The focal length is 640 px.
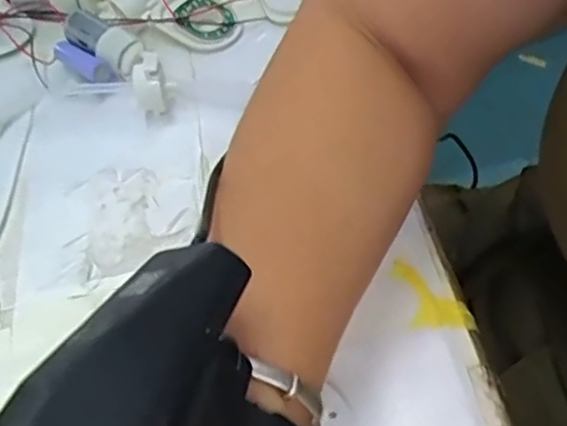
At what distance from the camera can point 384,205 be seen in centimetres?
24.3

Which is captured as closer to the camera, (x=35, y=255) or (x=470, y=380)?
(x=470, y=380)

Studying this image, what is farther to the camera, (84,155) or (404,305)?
(84,155)

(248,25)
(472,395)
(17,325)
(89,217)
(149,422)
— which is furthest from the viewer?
(248,25)

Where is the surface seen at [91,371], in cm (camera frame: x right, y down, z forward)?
(-4.3, 3.6, 14.8)

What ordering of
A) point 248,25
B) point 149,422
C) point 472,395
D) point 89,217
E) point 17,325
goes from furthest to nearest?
point 248,25, point 89,217, point 17,325, point 472,395, point 149,422

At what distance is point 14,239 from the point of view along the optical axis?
0.353 m

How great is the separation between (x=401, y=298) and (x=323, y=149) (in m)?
0.103

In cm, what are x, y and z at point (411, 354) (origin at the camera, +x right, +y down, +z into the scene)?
(5.8, 6.4, 29.2)

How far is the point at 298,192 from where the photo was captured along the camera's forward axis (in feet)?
0.730

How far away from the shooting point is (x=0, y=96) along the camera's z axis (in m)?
0.416

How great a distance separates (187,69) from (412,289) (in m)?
0.215

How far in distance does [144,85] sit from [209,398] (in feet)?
0.826

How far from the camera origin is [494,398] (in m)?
0.278

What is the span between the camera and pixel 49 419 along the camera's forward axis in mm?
140

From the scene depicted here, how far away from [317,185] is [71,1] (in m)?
0.315

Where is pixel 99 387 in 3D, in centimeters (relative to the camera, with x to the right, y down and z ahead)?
(-4.1, 3.9, 14.6)

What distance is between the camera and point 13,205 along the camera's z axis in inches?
14.45

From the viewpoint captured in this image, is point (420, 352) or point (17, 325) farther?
point (17, 325)

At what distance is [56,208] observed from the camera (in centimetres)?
36.4

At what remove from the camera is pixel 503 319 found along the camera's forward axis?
0.367 meters

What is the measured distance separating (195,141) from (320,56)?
14.6 centimetres

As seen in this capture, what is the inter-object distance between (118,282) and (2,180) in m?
0.110
